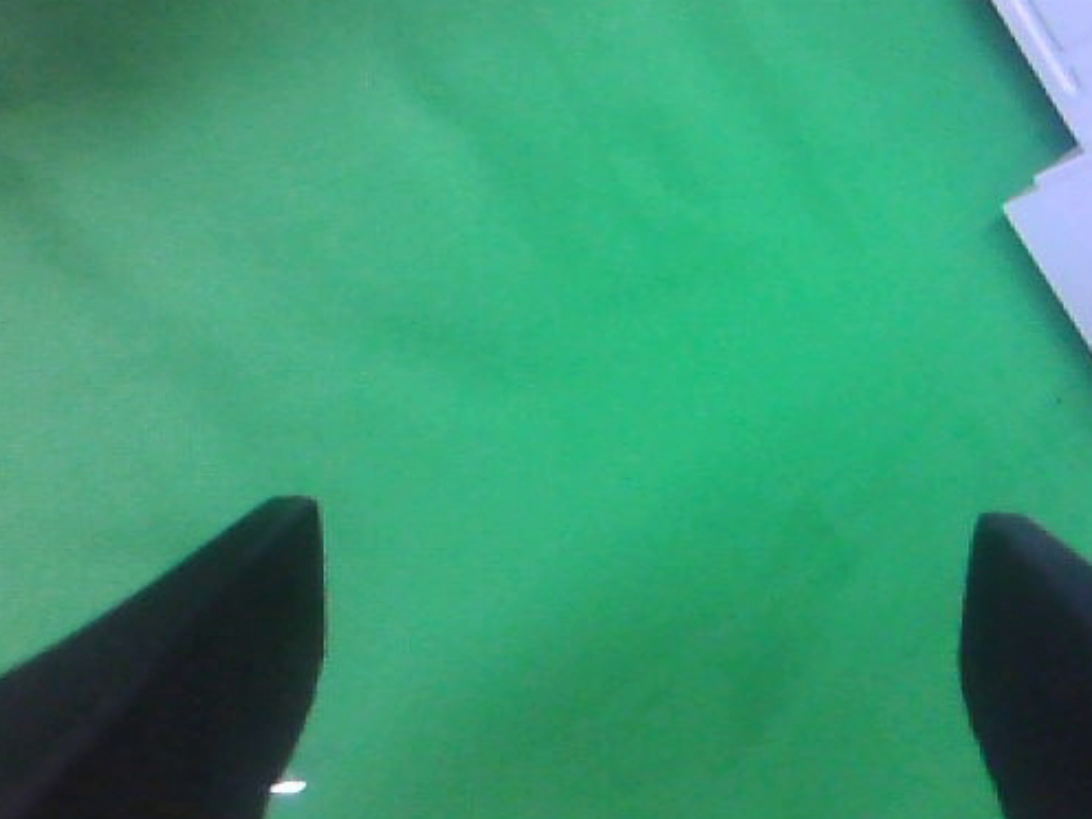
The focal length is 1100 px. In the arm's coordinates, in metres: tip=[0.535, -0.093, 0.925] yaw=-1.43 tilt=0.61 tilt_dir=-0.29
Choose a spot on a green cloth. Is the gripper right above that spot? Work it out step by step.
Green cloth: pixel (509, 183)
Spot straight below the gripper: (459, 537)
Offset right in the image ≈ 0.010 m
Offset up in the image ≈ 0.093 m
Image right, in the arm's axes = (cos(yaw), sin(yaw)) = (cos(-1.43), sin(-1.43)) = (0.140, -0.990)
Image up, in the arm's axes = (-sin(yaw), cos(yaw)) = (0.990, 0.140)
Move = offset right × image right + offset up × image up = 0.010 × (0.140, -0.990) + 0.093 × (0.990, 0.140) = (0.093, 0.003) m
New position = tip + move = (0.535, -0.093) + (0.093, 0.003) = (0.628, -0.090) m
Distance to move = √(0.093² + 0.003²) = 0.093 m
Lined up (within 0.02 m)? 0.093 ≥ 0.02, so no
